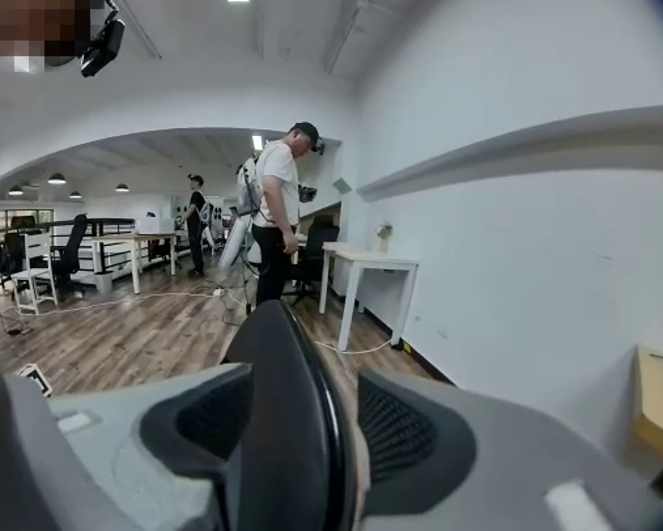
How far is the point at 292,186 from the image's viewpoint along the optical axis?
1.328 metres

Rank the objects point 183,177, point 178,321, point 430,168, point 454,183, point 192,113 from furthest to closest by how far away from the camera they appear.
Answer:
point 183,177 → point 192,113 → point 178,321 → point 430,168 → point 454,183

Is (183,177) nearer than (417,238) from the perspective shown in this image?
No

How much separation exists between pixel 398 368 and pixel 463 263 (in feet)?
2.903

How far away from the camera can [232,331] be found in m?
1.604

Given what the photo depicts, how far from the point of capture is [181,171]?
4669 mm

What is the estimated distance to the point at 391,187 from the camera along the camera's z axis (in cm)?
201.2

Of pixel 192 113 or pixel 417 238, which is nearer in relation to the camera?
pixel 417 238

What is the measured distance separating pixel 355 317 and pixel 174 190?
6.310 metres

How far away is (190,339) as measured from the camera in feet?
4.364

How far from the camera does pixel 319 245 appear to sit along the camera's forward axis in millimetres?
2458

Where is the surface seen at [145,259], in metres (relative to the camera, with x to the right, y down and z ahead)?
(-4.058, -0.155, 3.238)

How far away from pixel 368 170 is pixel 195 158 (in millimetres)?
5581

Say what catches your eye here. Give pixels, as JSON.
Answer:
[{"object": "backrest", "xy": [283, 484]}]

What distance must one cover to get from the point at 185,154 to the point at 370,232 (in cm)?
609.6

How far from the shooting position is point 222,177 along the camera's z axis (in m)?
5.115

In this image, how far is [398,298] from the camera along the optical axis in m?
1.815

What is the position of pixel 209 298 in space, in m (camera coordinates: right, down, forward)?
(-1.572, 0.436, 2.249)
